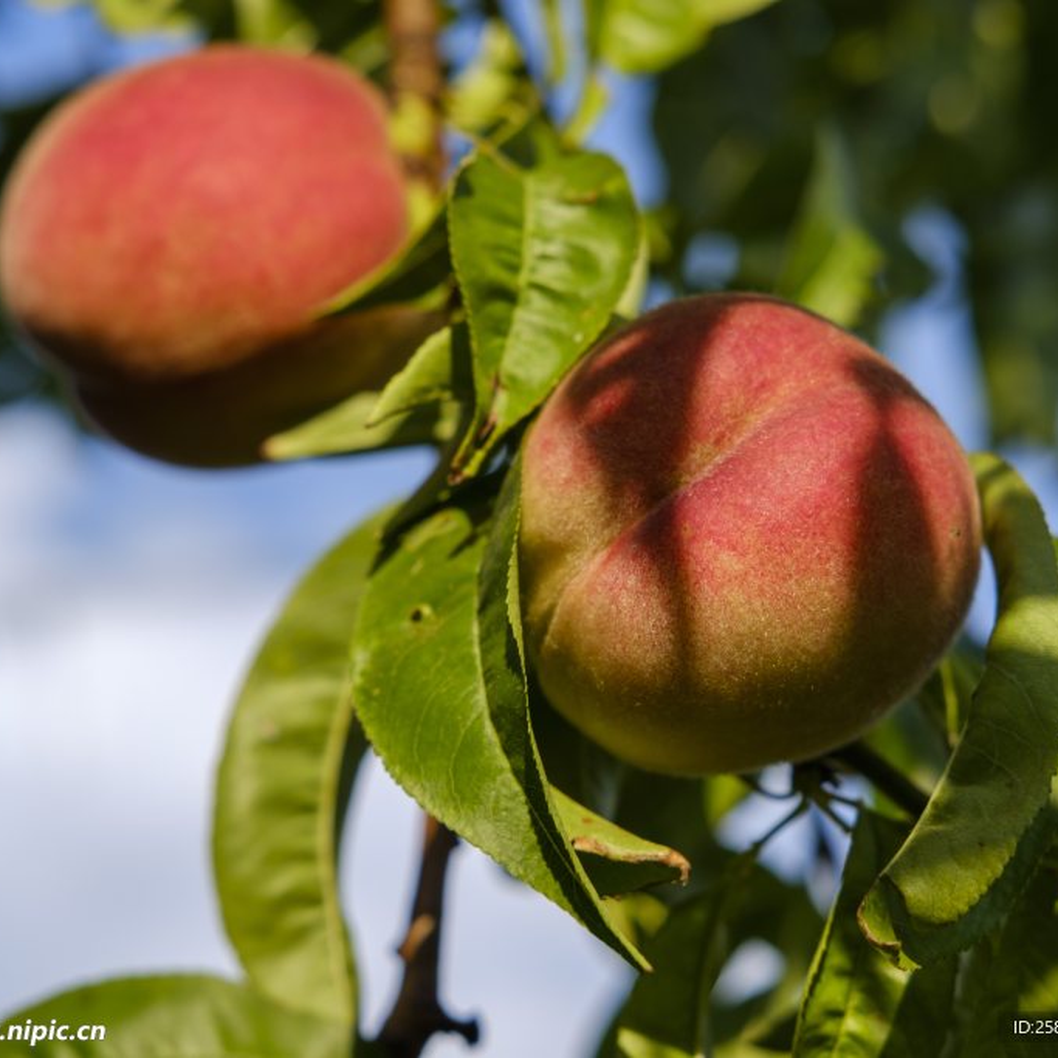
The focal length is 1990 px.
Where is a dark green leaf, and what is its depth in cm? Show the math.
Position in the image: (987, 750)
Edge pixels: (930, 961), (1030, 493)
Size in the image = √((1030 − 930)² + (961 − 493)²) = 479 px
Real size ≈ 6.5 cm
Distance = focal length × real size ÷ size in the image = 1990 × 6.5 ÷ 479 = 27.0 cm
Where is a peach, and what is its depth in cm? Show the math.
Position in the image: (741, 536)
Edge pixels: (640, 766), (831, 327)
Size in the image = √((831 − 640)² + (766 − 327)²) = 479 px
Real size ≈ 7.0 cm
Distance = focal length × real size ÷ size in the image = 1990 × 7.0 ÷ 479 = 29.1 cm
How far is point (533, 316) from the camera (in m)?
0.31
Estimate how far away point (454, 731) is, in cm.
27.6
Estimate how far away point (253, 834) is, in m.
0.36
